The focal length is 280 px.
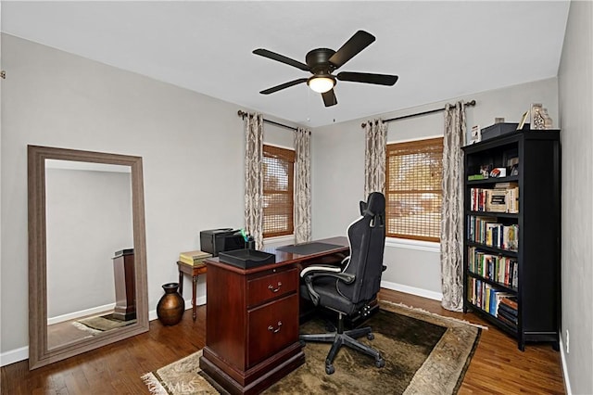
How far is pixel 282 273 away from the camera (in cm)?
222

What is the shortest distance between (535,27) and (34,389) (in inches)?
180

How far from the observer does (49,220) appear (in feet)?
8.16

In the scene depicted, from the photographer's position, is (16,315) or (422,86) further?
(422,86)

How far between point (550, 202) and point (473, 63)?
4.92 feet

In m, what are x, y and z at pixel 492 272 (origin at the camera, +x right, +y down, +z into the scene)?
(2.12, 0.81, 3.07)

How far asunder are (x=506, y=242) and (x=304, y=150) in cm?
321

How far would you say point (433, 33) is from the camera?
2.29 metres

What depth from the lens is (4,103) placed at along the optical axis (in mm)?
2301

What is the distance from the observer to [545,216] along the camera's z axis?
8.62 feet

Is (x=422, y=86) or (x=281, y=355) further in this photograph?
(x=422, y=86)

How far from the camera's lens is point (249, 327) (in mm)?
1960

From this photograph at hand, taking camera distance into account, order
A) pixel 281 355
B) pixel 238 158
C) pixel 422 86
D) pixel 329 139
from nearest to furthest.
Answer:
pixel 281 355, pixel 422 86, pixel 238 158, pixel 329 139

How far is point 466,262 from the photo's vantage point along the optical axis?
3.42 m

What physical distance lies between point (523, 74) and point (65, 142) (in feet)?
15.2

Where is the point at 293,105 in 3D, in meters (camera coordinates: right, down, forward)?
(-0.05, -1.33, 4.12)

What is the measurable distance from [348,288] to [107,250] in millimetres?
2371

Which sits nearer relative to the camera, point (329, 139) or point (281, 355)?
point (281, 355)

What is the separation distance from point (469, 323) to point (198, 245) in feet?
10.7

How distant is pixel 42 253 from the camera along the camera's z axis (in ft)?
7.98

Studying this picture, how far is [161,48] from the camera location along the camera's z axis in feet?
8.36

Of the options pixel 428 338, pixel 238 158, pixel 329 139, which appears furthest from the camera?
pixel 329 139

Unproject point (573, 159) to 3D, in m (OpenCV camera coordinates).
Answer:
(1.87, -0.25, 1.92)
